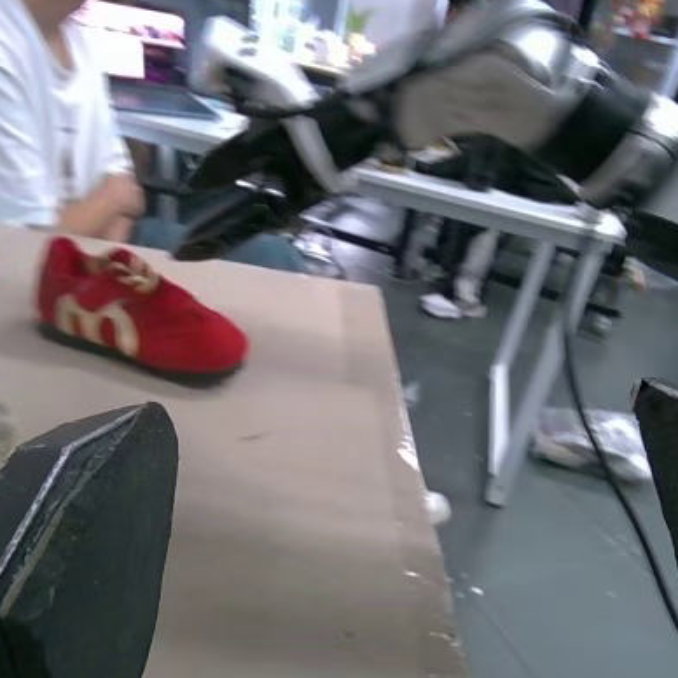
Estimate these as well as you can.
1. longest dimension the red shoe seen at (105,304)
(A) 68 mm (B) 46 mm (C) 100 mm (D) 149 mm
D
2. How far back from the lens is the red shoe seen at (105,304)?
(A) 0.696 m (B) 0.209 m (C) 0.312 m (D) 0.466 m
D
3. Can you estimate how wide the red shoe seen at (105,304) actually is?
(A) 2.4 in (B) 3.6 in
A
